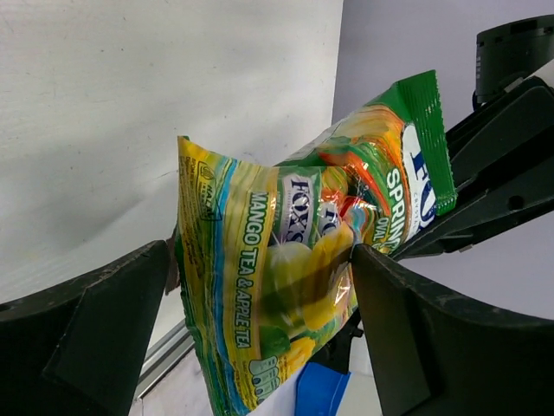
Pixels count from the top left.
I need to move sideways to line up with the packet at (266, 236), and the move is 4 mm to the right.
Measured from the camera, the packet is 126 mm away.
